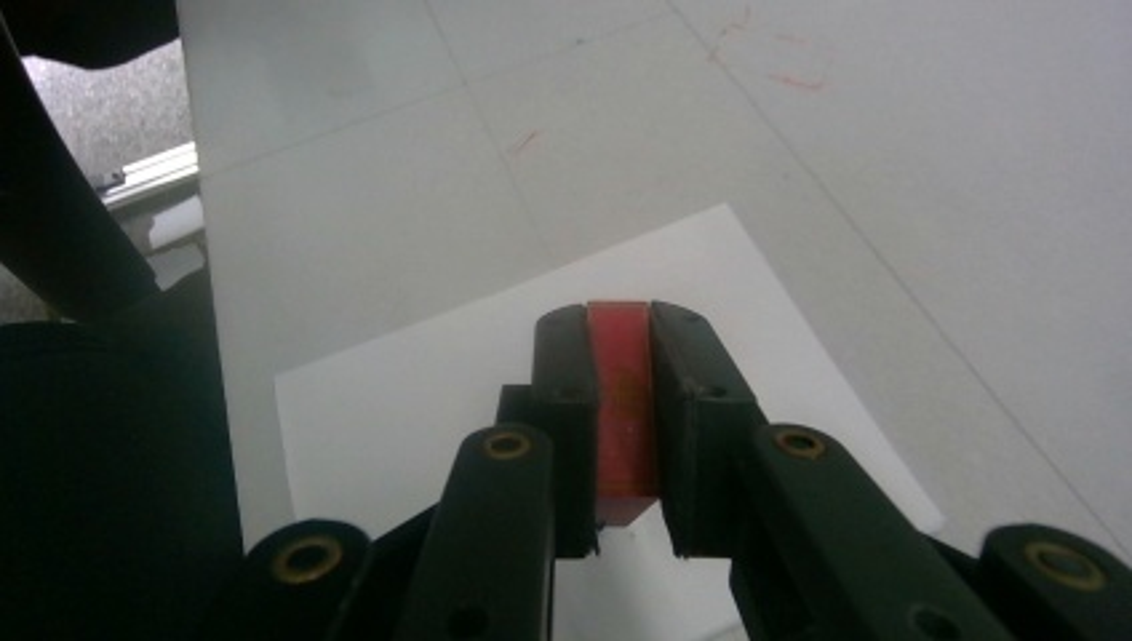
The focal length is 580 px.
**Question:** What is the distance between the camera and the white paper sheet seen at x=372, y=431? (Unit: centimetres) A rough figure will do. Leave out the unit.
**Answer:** 16

